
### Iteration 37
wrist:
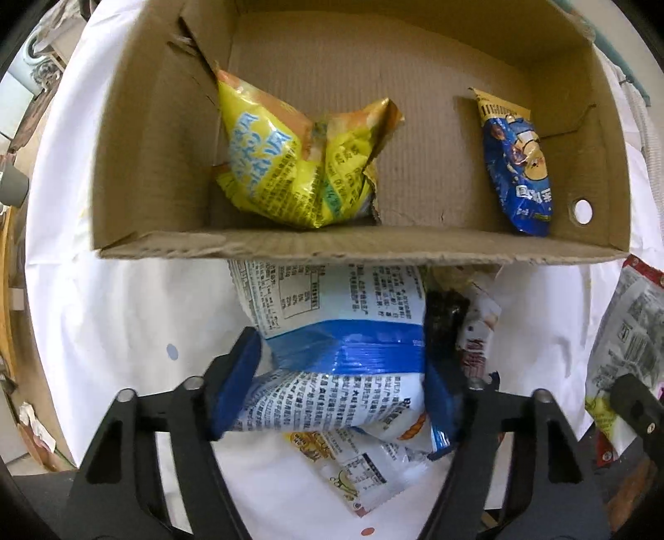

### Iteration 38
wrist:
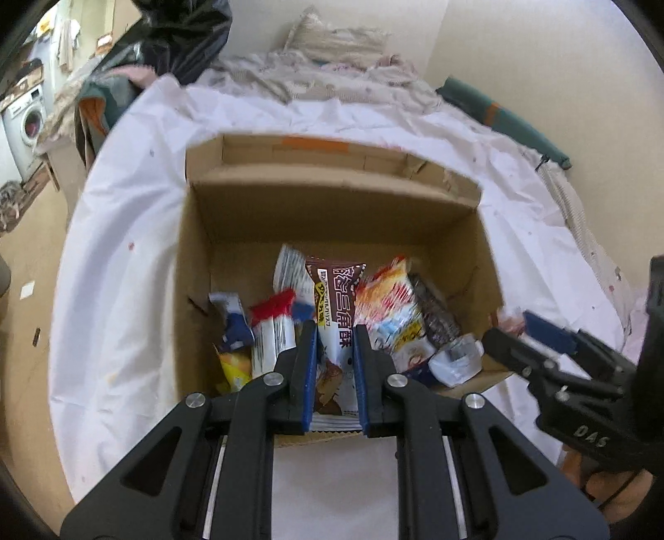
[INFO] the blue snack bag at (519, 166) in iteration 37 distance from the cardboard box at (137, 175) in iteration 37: 8.3 inches
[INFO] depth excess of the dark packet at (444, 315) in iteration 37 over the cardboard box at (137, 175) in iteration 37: 2.4 inches
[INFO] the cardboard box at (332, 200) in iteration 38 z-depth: 8.4 inches
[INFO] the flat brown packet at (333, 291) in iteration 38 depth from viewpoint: 5.1 inches
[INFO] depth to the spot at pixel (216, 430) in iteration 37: 2.2 inches
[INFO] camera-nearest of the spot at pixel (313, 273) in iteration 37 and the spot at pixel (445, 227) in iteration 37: the spot at pixel (313, 273) in iteration 37
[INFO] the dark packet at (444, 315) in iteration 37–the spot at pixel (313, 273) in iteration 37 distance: 3.3 inches
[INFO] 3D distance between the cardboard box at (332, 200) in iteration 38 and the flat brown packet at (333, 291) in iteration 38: 4.2 inches
